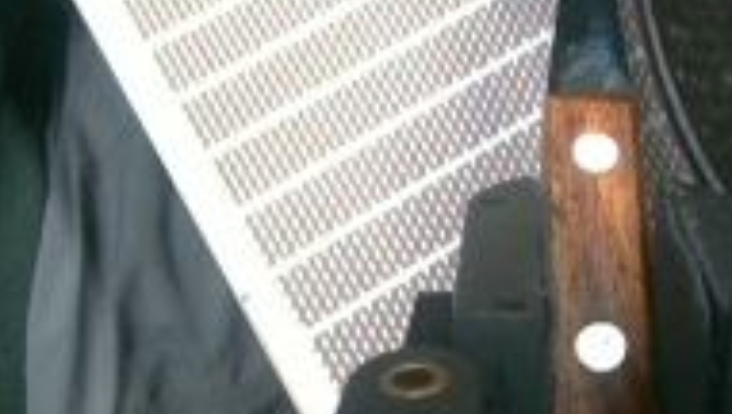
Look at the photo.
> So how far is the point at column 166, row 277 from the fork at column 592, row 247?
The Euclidean distance from the point at column 166, row 277 to the fork at column 592, row 247 measures 19.3 centimetres.
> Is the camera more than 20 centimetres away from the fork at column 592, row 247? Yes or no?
No.
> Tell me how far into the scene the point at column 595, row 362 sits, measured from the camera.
The point at column 595, row 362 has a depth from the camera of 8.9 centimetres.
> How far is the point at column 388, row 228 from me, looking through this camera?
From where the picture was taken, the point at column 388, row 228 is about 15.0 centimetres away.
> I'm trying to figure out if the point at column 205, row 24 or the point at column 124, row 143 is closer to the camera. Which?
Measured from the camera, the closer of the point at column 205, row 24 and the point at column 124, row 143 is the point at column 205, row 24.
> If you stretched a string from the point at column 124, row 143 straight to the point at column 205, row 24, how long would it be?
A straight line from the point at column 124, row 143 to the point at column 205, row 24 would be 11.6 centimetres long.
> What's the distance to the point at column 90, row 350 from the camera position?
The point at column 90, row 350 appears at a camera distance of 26.6 centimetres.
